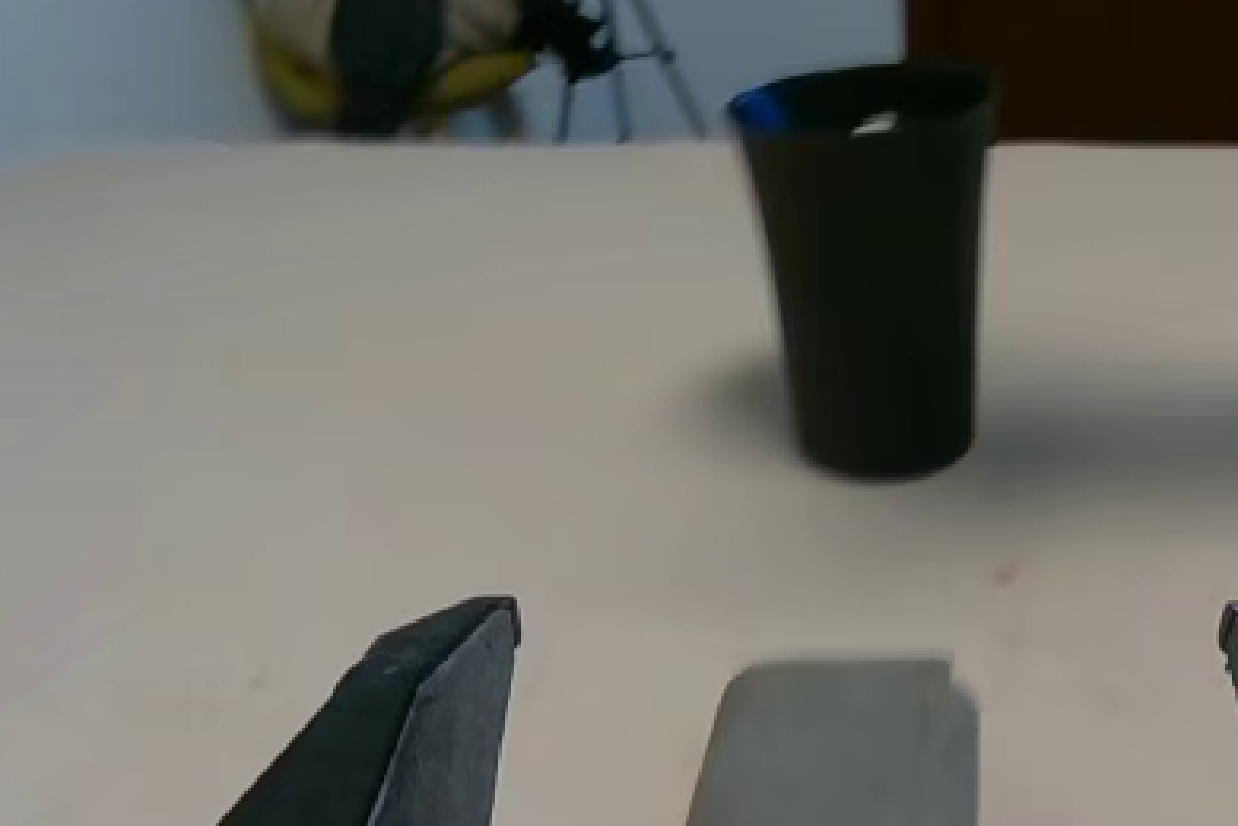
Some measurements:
the tall black cylindrical cup at (868, 157) camera depth (centimeters): 33
the tall black cylindrical cup at (868, 157) width (centimeters): 6
the tall black cylindrical cup at (868, 157) length (centimeters): 13
